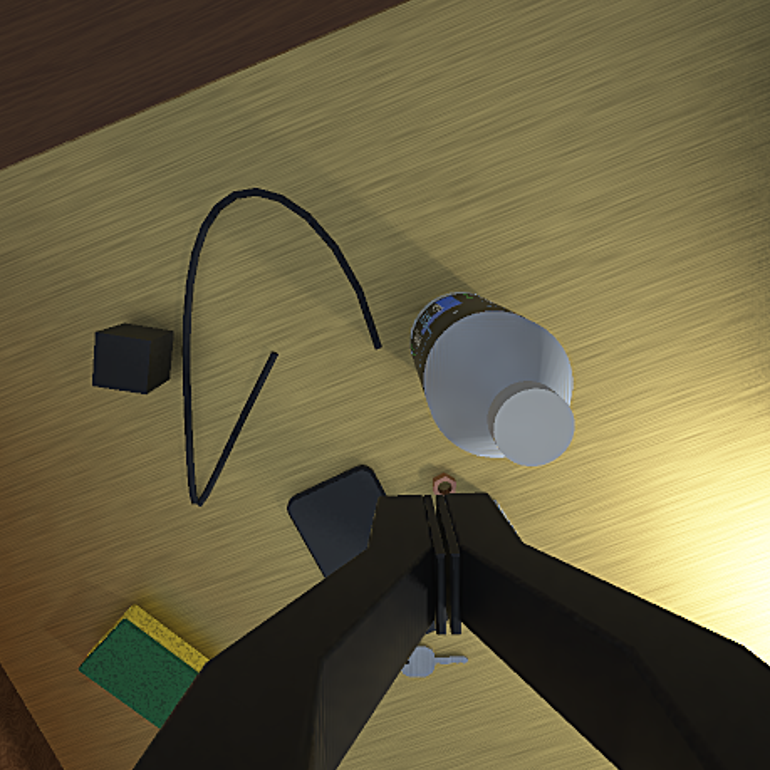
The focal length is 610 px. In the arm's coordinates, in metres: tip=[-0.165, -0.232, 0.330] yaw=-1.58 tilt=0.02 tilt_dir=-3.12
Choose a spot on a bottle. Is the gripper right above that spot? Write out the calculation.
Bottle: pixel (485, 368)
Going straight down, the gripper lands at: (393, 328)
Offset right in the picture ≈ 0.035 m
Offset up in the picture ≈ 0.005 m (as if seen from straight overhead; perspective puts the point's pixel below the landing spot)
Picture right, in the arm's axes = (cos(yaw), sin(yaw)) = (cos(-1.58), sin(-1.58)) = (-0.009, -1.000)
Picture up, in the arm's axes = (-sin(yaw), cos(yaw)) = (1.000, -0.009)
Move = offset right × picture right + offset up × picture up = 0.035 × (-0.009, -1.000) + 0.005 × (1.000, -0.009) = (0.005, -0.035) m
Target = tip + move = (-0.165, -0.232) + (0.005, -0.035) = (-0.160, -0.267) m
Distance to move = √(0.005² + (-0.035)²) = 0.035 m
Lined up (within 0.02 m)? 0.035 ≥ 0.02, so no
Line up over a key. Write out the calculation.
Key: pixel (428, 661)
Going straight down, the gripper lands at: (393, 328)
Offset right in the picture ≈ 0.020 m
Offset up in the picture ≈ -0.268 m
Picture right, in the arm's axes = (cos(yaw), sin(yaw)) = (cos(-1.58), sin(-1.58)) = (-0.009, -1.000)
Picture up, in the arm's axes = (-sin(yaw), cos(yaw)) = (1.000, -0.009)
Move = offset right × picture right + offset up × picture up = 0.020 × (-0.009, -1.000) + (-0.268) × (1.000, -0.009) = (-0.268, -0.018) m
Target = tip + move = (-0.165, -0.232) + (-0.268, -0.018) = (-0.433, -0.250) m
Distance to move = √((-0.268)² + (-0.018)²) = 0.269 m
Already lined up (within 0.02 m)? 0.269 ≥ 0.02, so no
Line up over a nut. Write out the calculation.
Nut: pixel (443, 478)
Going straight down, the gripper lands at: (393, 328)
Offset right in the picture ≈ 0.034 m
Offset up in the picture ≈ -0.111 m
Picture right, in the arm's axes = (cos(yaw), sin(yaw)) = (cos(-1.58), sin(-1.58)) = (-0.009, -1.000)
Picture up, in the arm's axes = (-sin(yaw), cos(yaw)) = (1.000, -0.009)
Move = offset right × picture right + offset up × picture up = 0.034 × (-0.009, -1.000) + (-0.111) × (1.000, -0.009) = (-0.111, -0.033) m
Target = tip + move = (-0.165, -0.232) + (-0.111, -0.033) = (-0.276, -0.265) m
Distance to move = √((-0.111)² + (-0.033)²) = 0.116 m
Already lined up (within 0.02 m)? 0.116 ≥ 0.02, so no
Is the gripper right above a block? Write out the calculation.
Block: pixel (131, 358)
Going straight down, the gripper lands at: (393, 328)
Offset right in the picture ≈ -0.167 m
Offset up in the picture ≈ -0.007 m
Picture right, in the arm's axes = (cos(yaw), sin(yaw)) = (cos(-1.58), sin(-1.58)) = (-0.009, -1.000)
Picture up, in the arm's axes = (-sin(yaw), cos(yaw)) = (1.000, -0.009)
Move = offset right × picture right + offset up × picture up = -0.167 × (-0.009, -1.000) + (-0.007) × (1.000, -0.009) = (-0.005, 0.167) m
Target = tip + move = (-0.165, -0.232) + (-0.005, 0.167) = (-0.170, -0.065) m
Distance to move = √((-0.005)² + 0.167²) = 0.167 m
Lined up (within 0.02 m)? 0.167 ≥ 0.02, so no
